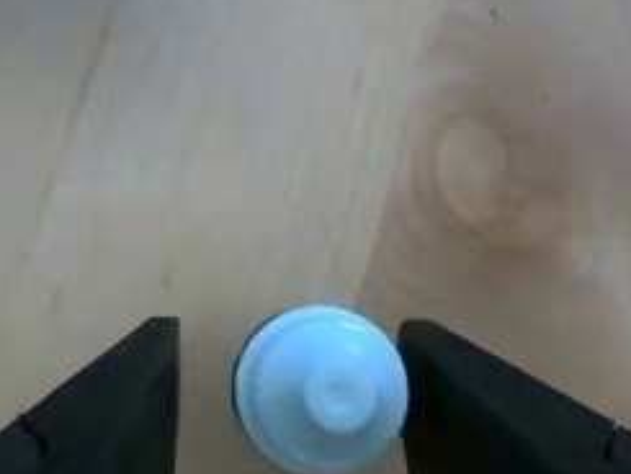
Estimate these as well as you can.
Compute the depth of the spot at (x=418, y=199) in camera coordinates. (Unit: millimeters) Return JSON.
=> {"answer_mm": 125}
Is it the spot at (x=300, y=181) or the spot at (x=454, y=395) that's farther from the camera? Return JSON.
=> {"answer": "spot at (x=300, y=181)"}
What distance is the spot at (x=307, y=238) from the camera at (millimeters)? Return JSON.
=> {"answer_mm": 122}
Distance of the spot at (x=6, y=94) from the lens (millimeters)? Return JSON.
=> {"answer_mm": 122}
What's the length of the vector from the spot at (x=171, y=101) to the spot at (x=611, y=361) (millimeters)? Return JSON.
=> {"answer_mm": 73}
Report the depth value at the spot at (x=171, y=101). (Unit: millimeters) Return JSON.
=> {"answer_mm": 124}
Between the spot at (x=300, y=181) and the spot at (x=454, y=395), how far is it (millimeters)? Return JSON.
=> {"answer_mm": 46}
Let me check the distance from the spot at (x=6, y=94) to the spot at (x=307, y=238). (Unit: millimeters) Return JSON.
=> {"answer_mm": 51}
